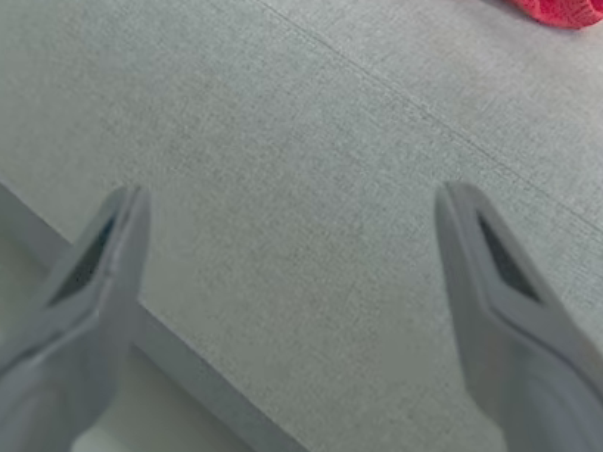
I'm trying to figure out if the spot at pixel (320, 100) or the spot at pixel (12, 145) is closer to the camera. Which? Answer: spot at pixel (320, 100)
Let me know how far beyond the spot at pixel (575, 100) the spot at pixel (267, 448) sits along the viewing direction. Use centimeters. Answer: 7.7
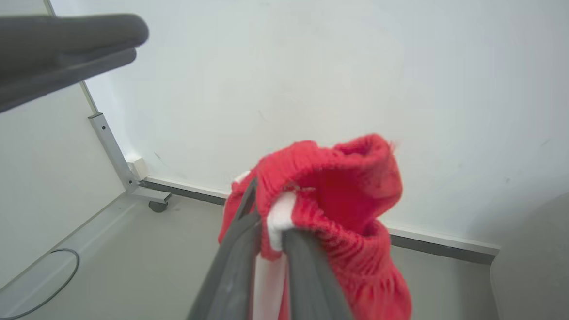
I'm trying to figure out if the spot at pixel (83, 263) or the spot at pixel (209, 40) is closer to the camera. Which? Answer: spot at pixel (209, 40)
Let me know how far beyond the spot at pixel (466, 196) the spot at pixel (96, 178) sits along the viewing direction. Use centimeters. Answer: 24.6
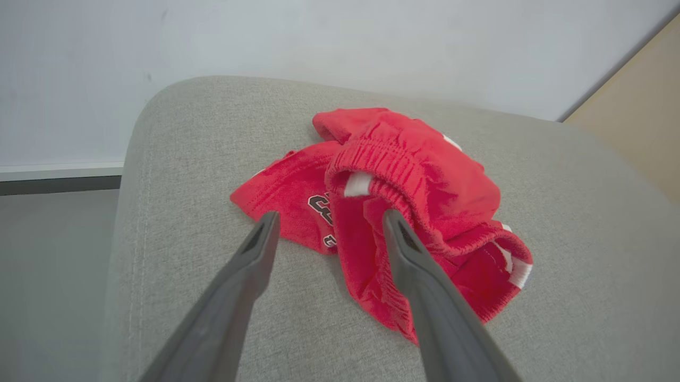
I'm trying to figure out if the spot at pixel (83, 177) or the spot at pixel (63, 25) is closer to the camera. Which? Answer: spot at pixel (63, 25)
Let me know how far beyond the spot at pixel (146, 335) the spot at pixel (82, 152) sits along the viewing direction. Use centimeters. Answer: 33.3
